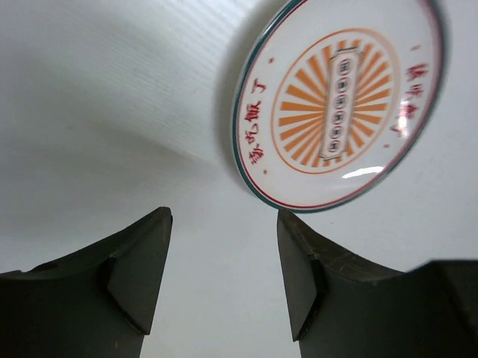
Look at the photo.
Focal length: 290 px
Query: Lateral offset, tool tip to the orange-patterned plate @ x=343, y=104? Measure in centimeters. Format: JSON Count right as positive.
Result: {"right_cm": 8.9}
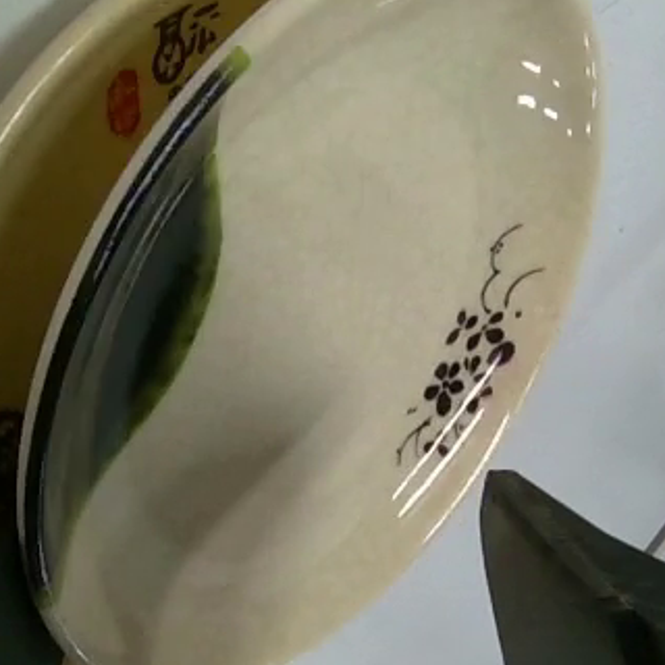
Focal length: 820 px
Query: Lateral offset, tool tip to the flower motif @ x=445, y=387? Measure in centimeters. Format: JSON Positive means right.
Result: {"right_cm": 3.9}
